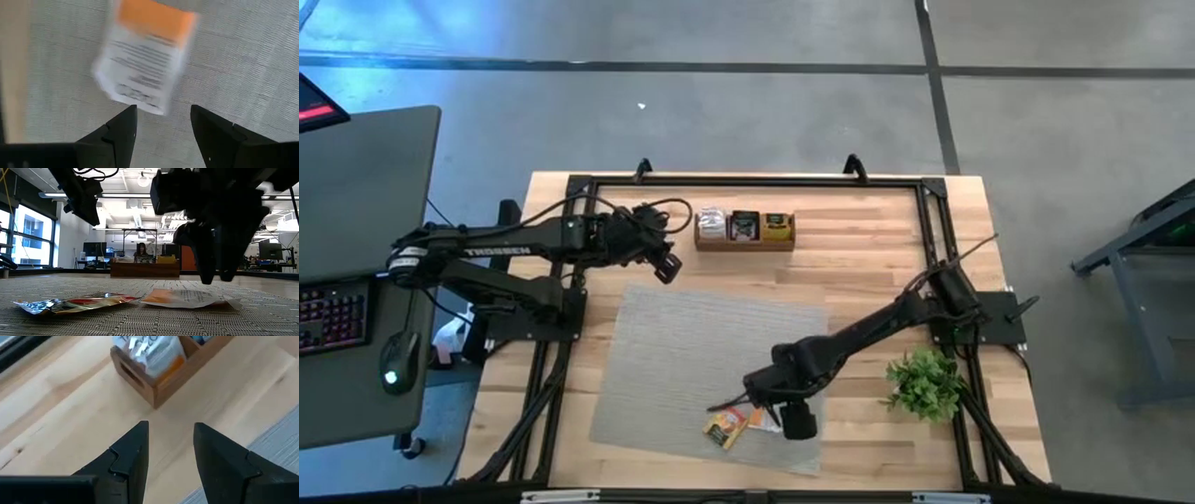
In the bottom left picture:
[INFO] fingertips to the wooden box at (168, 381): 15 cm
